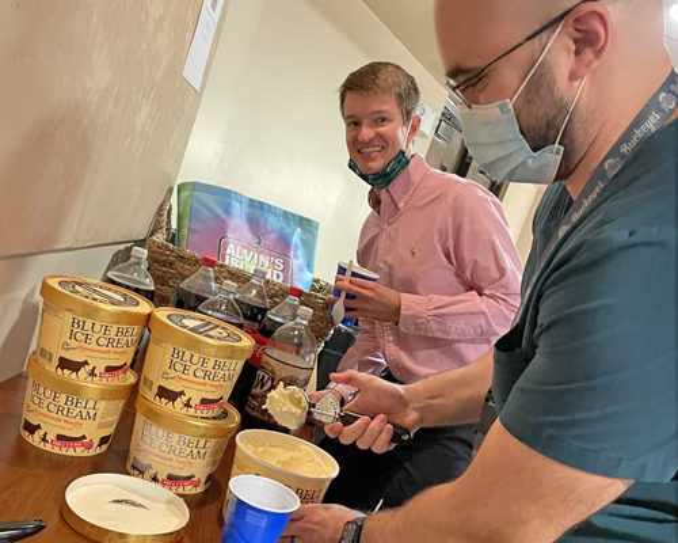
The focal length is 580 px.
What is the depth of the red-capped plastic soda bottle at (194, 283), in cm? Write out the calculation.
Edge pixels: (215, 259), (174, 307)
Actual size ≈ 16.1 cm
Size in pixels = √((215 − 174)² + (307 − 259)²) = 63 px
Distance = focal length × actual size / size in pixels = 580 × 16.1 / 63 = 148.2 cm
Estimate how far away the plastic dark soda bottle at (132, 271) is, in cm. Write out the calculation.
Edge pixels: (104, 274), (154, 296)
Actual size ≈ 14.0 cm
Size in pixels = √((154 − 104)² + (296 − 274)²) = 55 px
Distance = focal length × actual size / size in pixels = 580 × 14.0 / 55 = 147.6 cm
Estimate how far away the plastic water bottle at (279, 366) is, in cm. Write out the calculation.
Edge pixels: (306, 306), (265, 428)
Actual size ≈ 27.9 cm
Size in pixels = √((306 − 265)² + (428 − 306)²) = 129 px
Distance = focal length × actual size / size in pixels = 580 × 27.9 / 129 = 125.4 cm
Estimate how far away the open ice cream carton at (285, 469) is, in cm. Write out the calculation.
Edge pixels: (234, 440), (337, 475)
Actual size ≈ 18.1 cm
Size in pixels = √((337 − 234)² + (475 − 440)²) = 109 px
Distance = focal length × actual size / size in pixels = 580 × 18.1 / 109 = 96.3 cm
